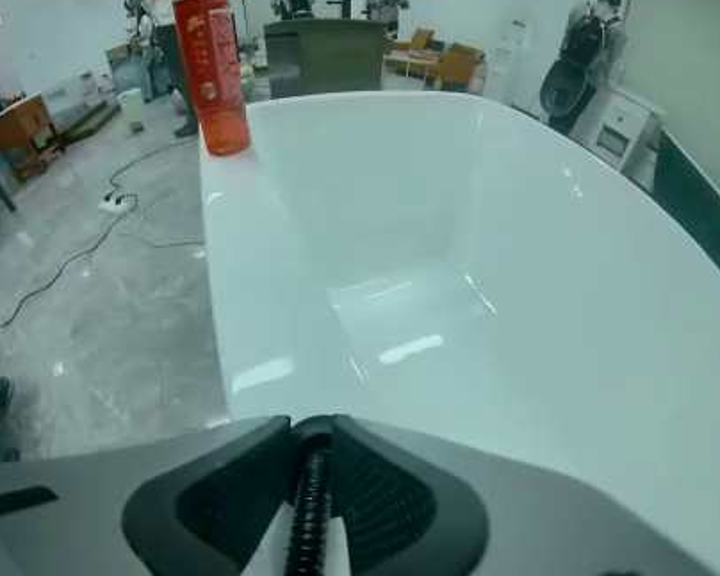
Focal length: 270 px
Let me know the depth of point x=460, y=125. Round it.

It's roughly 25 in from the lens.

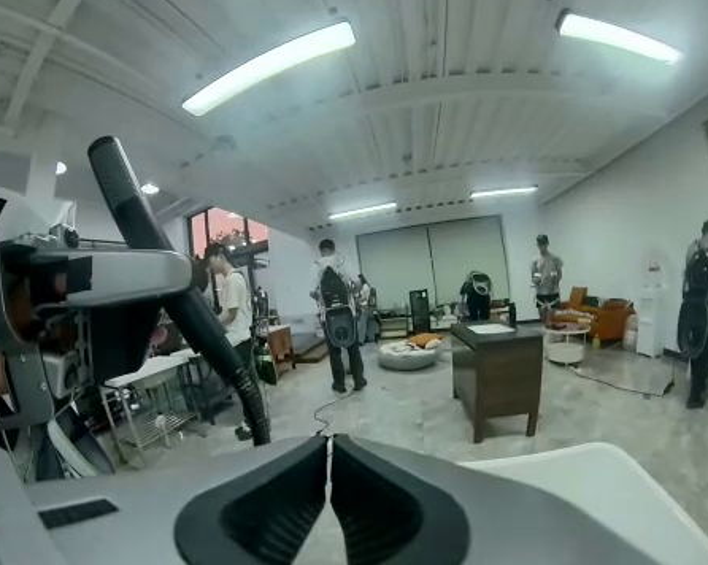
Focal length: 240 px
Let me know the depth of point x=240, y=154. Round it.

It's roughly 97 in from the lens.

